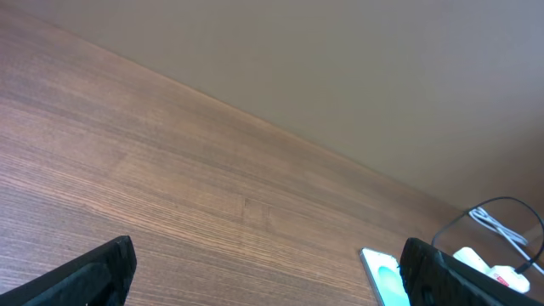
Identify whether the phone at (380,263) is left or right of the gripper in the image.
right
